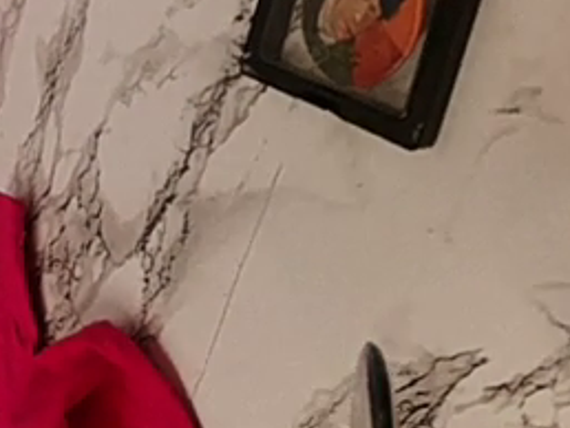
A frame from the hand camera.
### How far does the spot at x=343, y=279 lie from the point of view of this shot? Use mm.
Maybe 225 mm.

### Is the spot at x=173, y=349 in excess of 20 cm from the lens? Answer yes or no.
Yes.

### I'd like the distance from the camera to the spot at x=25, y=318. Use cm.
34.3 cm, roughly.

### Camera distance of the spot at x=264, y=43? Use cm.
The camera is 22.6 cm from the spot at x=264, y=43.

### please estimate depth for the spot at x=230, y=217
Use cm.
The depth is 25.6 cm.

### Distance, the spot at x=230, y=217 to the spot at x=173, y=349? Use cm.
That's roughly 6.2 cm.

